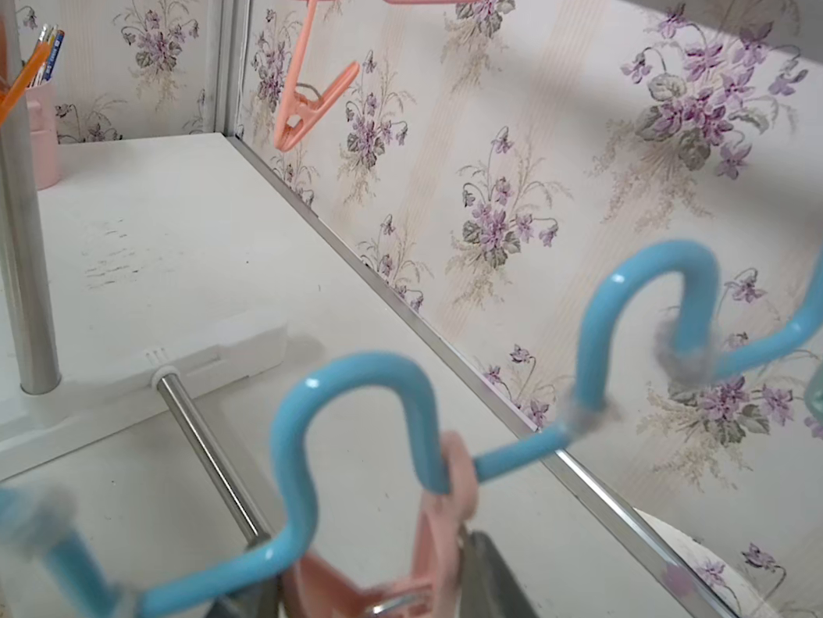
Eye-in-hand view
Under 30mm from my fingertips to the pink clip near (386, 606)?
Yep
